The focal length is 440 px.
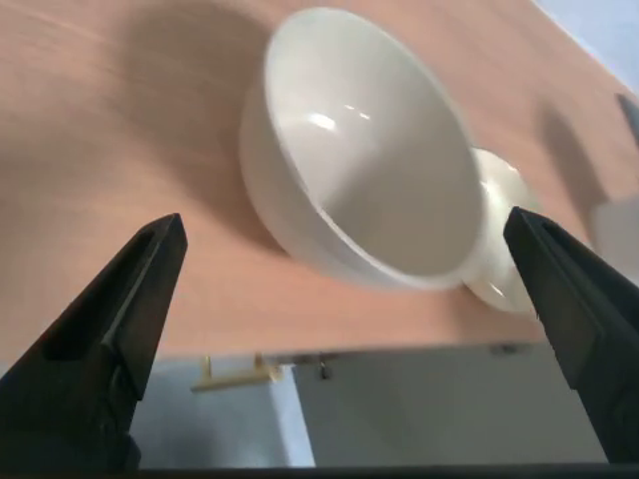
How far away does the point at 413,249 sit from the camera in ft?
0.786

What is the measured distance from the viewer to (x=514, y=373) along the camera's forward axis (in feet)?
1.889

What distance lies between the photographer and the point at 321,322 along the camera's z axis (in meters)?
0.230

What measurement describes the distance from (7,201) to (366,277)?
5.54 inches

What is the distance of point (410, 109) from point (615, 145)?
776 millimetres

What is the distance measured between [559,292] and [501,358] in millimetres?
546

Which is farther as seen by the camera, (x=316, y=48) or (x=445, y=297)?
(x=445, y=297)

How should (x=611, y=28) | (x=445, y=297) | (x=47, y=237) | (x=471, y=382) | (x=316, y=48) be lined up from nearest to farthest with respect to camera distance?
(x=47, y=237) → (x=316, y=48) → (x=445, y=297) → (x=471, y=382) → (x=611, y=28)

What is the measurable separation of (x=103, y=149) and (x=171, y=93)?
54 millimetres

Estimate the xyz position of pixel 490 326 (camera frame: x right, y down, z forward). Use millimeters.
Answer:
(133, 68, 337)

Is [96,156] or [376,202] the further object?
[376,202]

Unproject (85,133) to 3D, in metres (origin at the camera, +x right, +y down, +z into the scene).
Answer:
(-0.102, -0.046, 0.187)

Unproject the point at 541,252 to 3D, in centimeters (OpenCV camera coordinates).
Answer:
(5.7, 0.3, 11.1)

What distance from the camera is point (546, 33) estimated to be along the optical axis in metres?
0.781

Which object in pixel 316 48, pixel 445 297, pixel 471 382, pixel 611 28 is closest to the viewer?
pixel 316 48

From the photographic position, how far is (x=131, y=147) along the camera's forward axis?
19.8cm

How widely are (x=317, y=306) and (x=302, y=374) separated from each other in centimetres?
74.3

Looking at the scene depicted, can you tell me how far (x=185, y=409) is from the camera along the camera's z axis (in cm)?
90.5

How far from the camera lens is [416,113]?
26.2 cm

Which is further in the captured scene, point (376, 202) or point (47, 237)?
point (376, 202)

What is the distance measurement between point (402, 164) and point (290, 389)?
35.82 inches

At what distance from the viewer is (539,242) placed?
0.112 metres

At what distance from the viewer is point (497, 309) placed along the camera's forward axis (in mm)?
347
